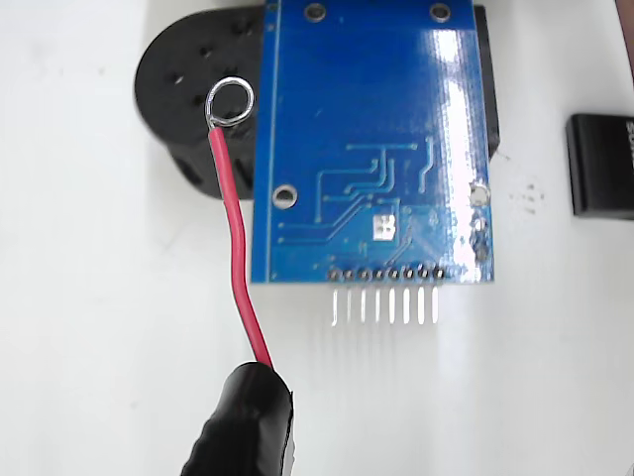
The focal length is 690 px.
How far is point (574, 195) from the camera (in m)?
0.327
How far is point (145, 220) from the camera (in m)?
0.334
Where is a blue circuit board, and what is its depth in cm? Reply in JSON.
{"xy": [372, 158], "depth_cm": 25.0}
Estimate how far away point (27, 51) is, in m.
0.362
